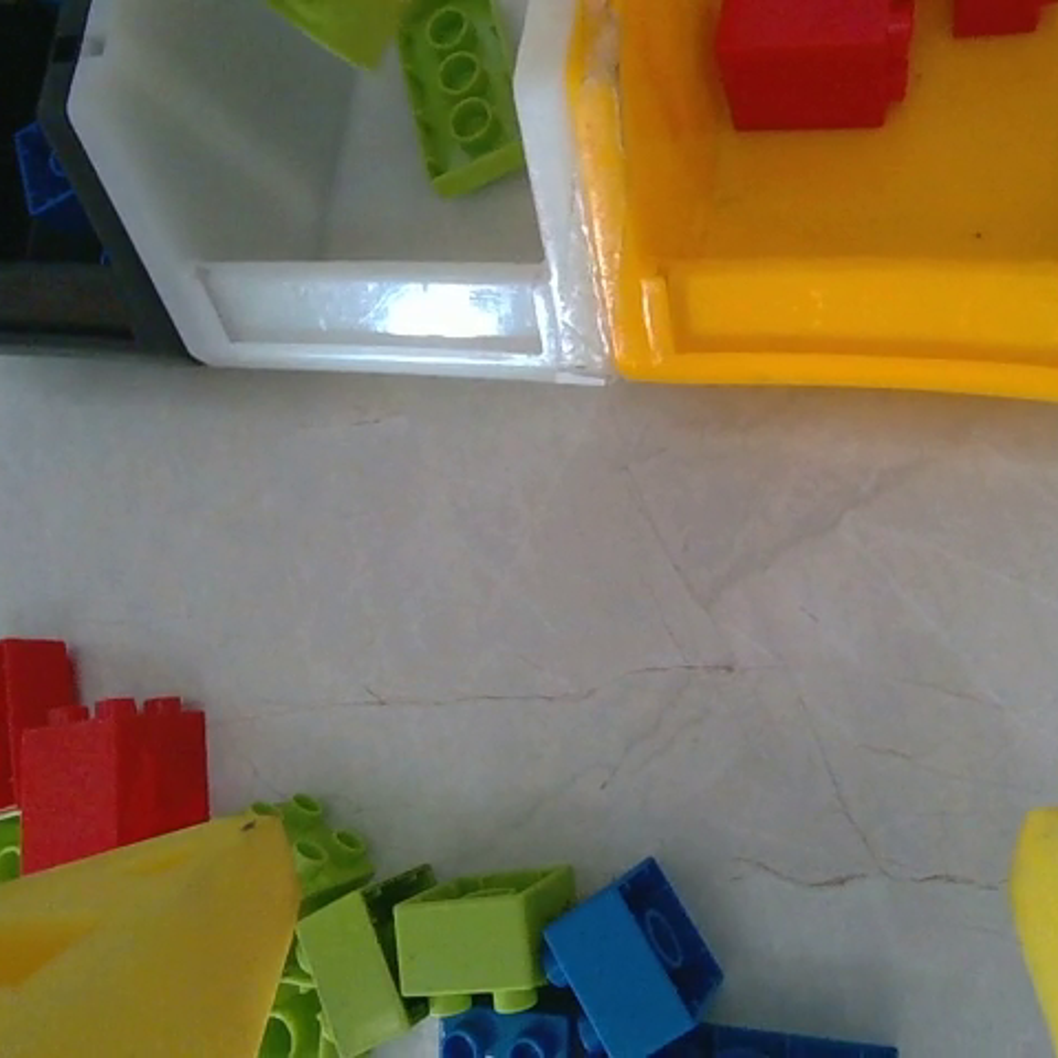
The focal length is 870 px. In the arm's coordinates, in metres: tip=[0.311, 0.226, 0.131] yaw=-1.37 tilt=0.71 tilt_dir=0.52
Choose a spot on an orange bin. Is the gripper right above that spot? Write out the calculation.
Orange bin: pixel (911, 309)
Spot straight below the gripper: (777, 781)
Error right in the image ≈ 0.036 m
Error up in the image ≈ 0.095 m
Image right, in the arm's axes = (cos(yaw), sin(yaw)) = (cos(-1.37), sin(-1.37)) = (0.199, -0.980)
Image up, in the arm's axes = (-sin(yaw), cos(yaw)) = (0.980, 0.199)
Move = error right × image right + error up × image up = 0.036 × (0.199, -0.980) + 0.095 × (0.980, 0.199) = (0.100, -0.016) m
Goal = tip + move = (0.311, 0.226) + (0.100, -0.016) = (0.411, 0.210) m
Distance to move = √(0.100² + (-0.016)²) = 0.101 m
Lined up (within 0.02 m)? 0.101 ≥ 0.02, so no
